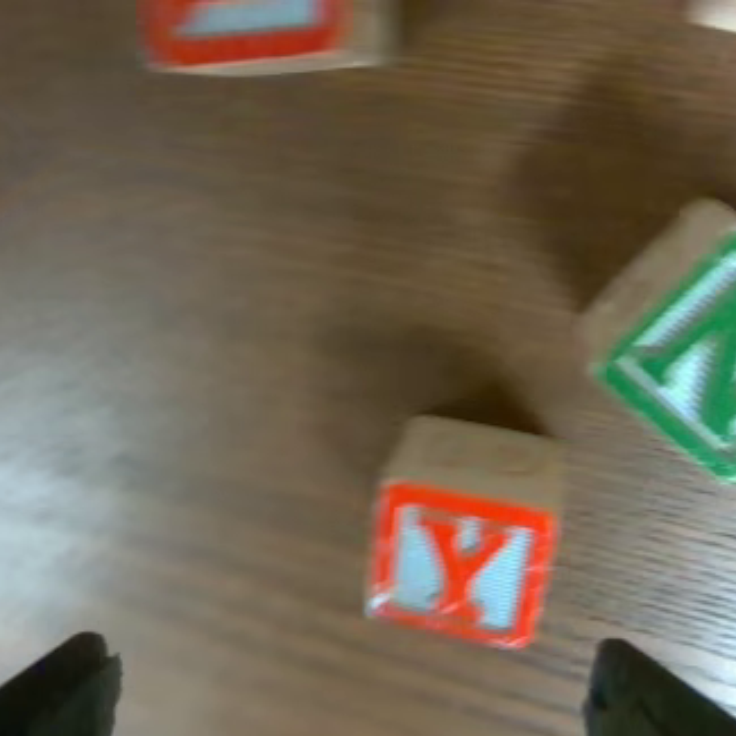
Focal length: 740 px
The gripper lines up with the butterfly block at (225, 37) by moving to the left.
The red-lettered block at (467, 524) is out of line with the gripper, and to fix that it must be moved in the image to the left.
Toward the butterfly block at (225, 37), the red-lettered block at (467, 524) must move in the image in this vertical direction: up.
